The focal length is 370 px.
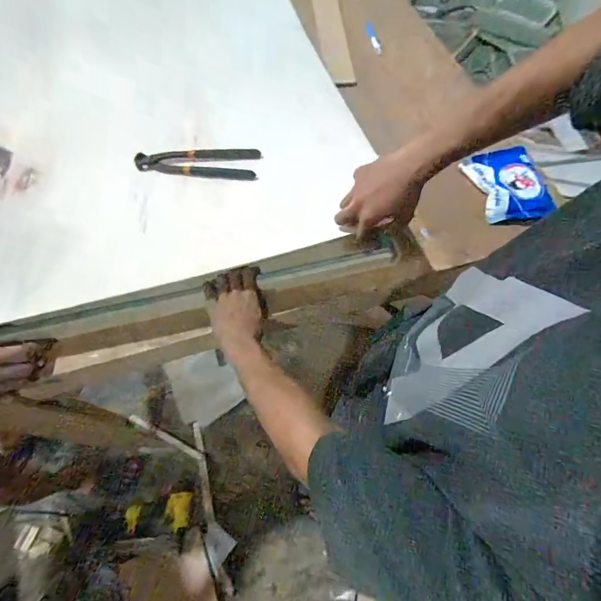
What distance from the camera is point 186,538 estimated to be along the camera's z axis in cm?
118.3

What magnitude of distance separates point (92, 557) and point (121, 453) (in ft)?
0.966

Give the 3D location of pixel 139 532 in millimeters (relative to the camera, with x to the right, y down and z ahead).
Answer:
(-510, 731, 1182)

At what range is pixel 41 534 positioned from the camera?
3.894 ft

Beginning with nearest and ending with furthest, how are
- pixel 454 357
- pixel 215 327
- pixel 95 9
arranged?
pixel 454 357, pixel 215 327, pixel 95 9

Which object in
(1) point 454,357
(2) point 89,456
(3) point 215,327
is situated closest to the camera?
(1) point 454,357

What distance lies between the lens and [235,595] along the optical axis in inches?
44.72

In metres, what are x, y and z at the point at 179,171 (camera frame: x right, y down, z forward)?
(-0.213, -0.228, 0.660)

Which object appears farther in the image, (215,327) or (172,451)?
(172,451)

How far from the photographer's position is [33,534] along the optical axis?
1175mm

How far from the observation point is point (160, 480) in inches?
49.99

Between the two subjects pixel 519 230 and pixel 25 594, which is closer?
pixel 519 230

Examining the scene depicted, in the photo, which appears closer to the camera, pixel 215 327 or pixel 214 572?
pixel 215 327

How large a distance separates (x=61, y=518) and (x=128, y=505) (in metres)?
0.195

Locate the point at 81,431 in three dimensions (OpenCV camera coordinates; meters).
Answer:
(-0.727, 0.433, 1.242)

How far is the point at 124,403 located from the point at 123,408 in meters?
0.018

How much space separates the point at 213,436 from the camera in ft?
4.494

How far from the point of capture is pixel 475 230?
0.727m

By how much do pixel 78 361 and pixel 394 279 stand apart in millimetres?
537

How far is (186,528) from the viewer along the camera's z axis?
1194mm

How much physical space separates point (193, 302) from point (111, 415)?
0.901 m

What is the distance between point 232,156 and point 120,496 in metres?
1.157

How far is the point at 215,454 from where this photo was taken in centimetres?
134.5
